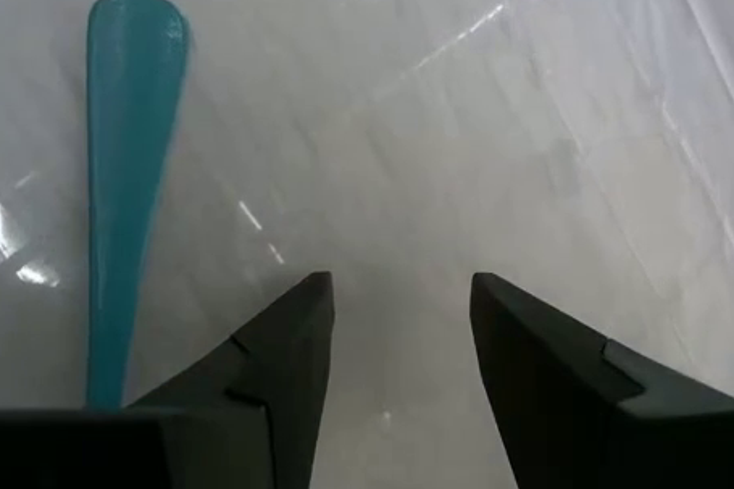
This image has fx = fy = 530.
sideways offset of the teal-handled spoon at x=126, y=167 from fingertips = 55mm to the left
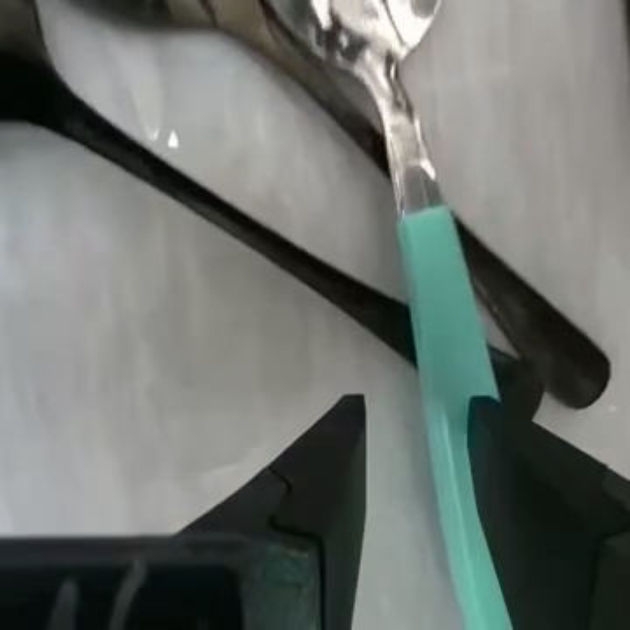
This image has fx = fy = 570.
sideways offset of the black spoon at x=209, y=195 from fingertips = 39mm to the left
